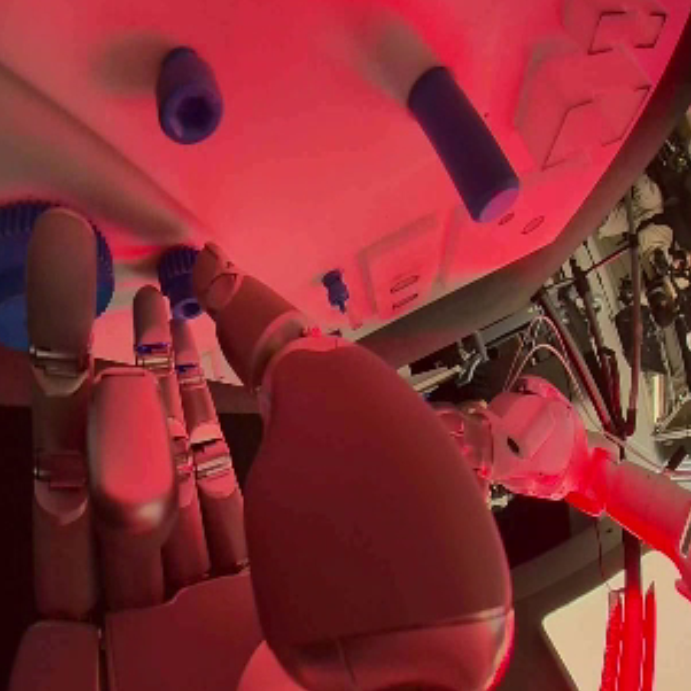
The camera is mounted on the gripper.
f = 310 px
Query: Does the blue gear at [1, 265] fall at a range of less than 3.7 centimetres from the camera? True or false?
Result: false
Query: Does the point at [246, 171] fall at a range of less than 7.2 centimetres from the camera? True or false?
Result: false
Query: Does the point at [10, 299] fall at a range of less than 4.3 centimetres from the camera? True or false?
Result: false
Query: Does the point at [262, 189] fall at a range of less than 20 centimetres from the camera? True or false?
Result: true
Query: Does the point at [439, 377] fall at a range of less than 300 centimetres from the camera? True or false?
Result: true
